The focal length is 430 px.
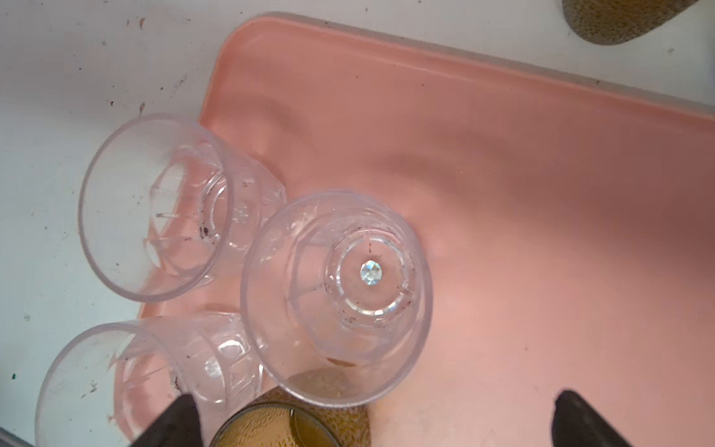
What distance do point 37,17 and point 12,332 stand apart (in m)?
0.231

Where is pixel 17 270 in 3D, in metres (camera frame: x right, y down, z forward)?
(-0.257, 0.030, 0.343)

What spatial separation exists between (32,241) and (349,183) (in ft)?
0.820

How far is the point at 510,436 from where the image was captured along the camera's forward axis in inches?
10.14

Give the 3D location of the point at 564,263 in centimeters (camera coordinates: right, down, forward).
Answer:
(12.0, 2.1, 25.2)

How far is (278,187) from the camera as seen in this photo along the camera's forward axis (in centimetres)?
28.4

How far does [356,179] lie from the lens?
281 millimetres

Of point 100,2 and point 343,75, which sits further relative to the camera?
point 100,2

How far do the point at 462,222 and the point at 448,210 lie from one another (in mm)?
11

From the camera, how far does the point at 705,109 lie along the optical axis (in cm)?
23.6

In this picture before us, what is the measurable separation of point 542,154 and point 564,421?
0.618ft

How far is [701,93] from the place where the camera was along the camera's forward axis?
23.6 cm

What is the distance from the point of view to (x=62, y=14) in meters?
0.341

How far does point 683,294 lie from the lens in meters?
0.237

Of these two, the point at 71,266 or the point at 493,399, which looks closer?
the point at 493,399

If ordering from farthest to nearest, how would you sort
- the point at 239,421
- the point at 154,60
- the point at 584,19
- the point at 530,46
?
the point at 154,60
the point at 530,46
the point at 584,19
the point at 239,421

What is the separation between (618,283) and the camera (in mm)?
245
